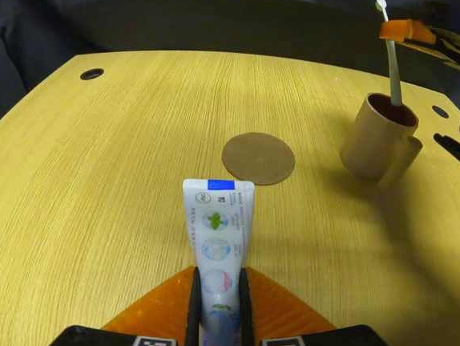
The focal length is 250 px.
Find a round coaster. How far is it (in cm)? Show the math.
Position in the image: (256, 153)
Opposite edges: (223, 148), (293, 168)
Size in pixels = √((293 - 223)² + (168 - 148)²) = 73 px
Physical size ≈ 8.6 cm
Distance from the camera = focal length × physical size / size in pixels = 250 × 8.6 / 73 = 29.5 cm
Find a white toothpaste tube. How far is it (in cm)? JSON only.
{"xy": [217, 200], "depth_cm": 14.5}
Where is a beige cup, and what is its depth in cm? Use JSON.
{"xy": [385, 125], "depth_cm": 22.5}
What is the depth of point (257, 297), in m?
0.108
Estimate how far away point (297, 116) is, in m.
0.357
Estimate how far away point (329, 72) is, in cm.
47.9
